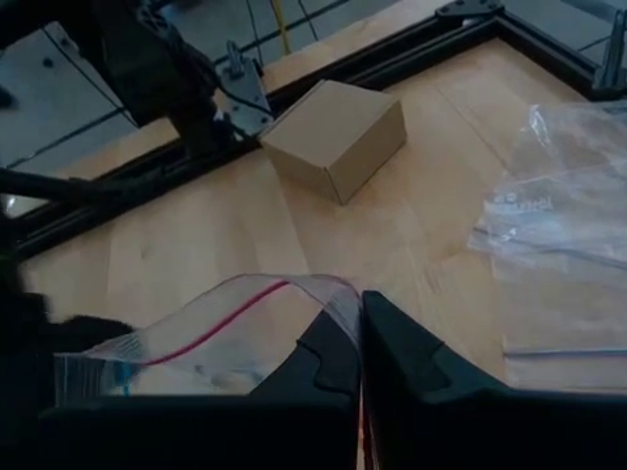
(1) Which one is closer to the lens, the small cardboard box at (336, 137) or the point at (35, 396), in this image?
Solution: the point at (35, 396)
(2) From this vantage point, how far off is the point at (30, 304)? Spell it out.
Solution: twenty-one centimetres
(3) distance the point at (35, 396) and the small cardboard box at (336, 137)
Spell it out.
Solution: thirty-one centimetres
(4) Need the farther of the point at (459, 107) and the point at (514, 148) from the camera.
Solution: the point at (459, 107)
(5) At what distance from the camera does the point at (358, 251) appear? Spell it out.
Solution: thirty-eight centimetres
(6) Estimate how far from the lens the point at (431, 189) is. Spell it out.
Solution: thirty-nine centimetres
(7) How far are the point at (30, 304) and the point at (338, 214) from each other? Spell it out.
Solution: twenty-six centimetres
